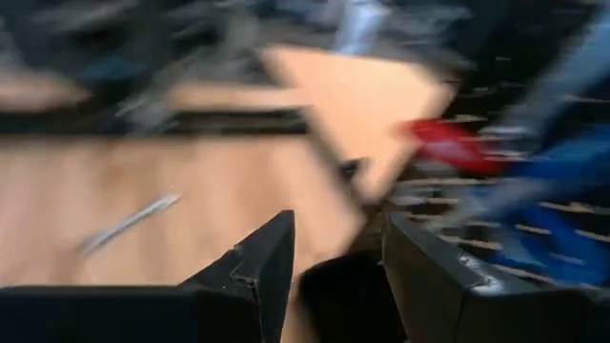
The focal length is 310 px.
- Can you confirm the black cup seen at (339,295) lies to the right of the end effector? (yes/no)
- Yes.
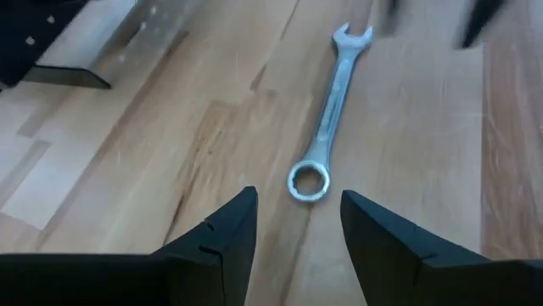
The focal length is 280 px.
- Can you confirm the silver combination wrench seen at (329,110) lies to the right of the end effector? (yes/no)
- Yes.
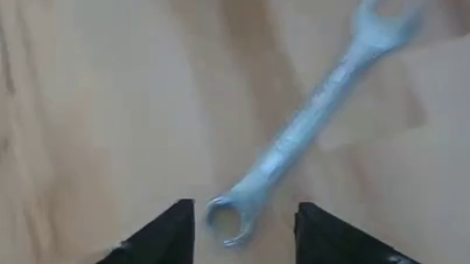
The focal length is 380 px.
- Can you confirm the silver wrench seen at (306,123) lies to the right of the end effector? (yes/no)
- Yes.
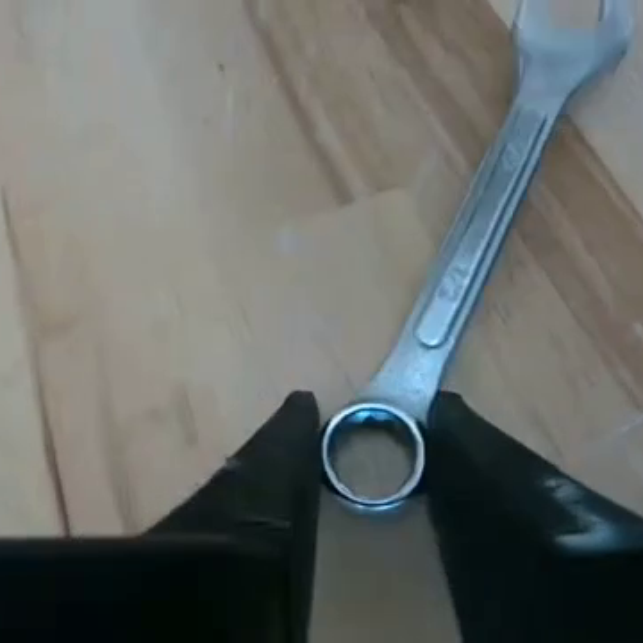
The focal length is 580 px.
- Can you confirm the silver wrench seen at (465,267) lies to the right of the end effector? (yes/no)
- Yes.
